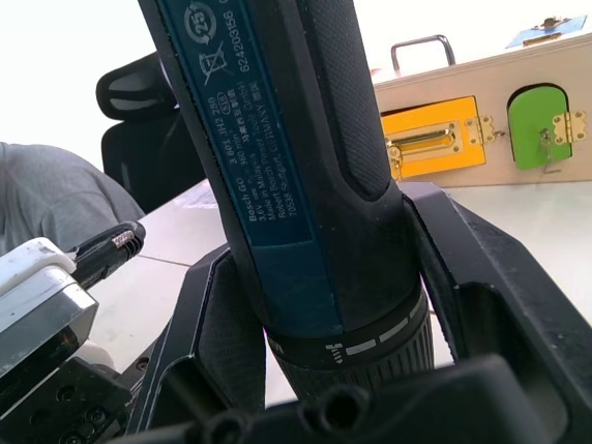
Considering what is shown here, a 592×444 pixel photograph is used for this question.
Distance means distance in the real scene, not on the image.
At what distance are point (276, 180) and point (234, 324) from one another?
0.030m

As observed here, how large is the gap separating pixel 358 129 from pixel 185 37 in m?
0.031

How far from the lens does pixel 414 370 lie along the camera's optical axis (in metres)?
0.087

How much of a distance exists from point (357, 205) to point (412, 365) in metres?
0.039

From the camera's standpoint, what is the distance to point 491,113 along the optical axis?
360mm

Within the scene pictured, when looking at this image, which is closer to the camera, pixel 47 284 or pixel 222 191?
pixel 222 191

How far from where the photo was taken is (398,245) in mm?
77

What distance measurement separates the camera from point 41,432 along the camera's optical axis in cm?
12.1

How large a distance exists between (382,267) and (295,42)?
4.2 centimetres

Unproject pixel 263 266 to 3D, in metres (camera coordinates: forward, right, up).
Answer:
(0.075, -0.006, -0.008)

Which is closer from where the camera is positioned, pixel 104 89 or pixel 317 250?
pixel 317 250

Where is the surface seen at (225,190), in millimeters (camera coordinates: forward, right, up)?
(71, -12, 5)

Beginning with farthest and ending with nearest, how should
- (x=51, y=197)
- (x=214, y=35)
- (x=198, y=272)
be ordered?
(x=51, y=197), (x=198, y=272), (x=214, y=35)

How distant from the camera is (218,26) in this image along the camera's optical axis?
60 mm

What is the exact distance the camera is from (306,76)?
0.203ft

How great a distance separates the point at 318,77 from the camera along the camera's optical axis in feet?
0.205

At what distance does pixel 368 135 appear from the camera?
2.75 inches
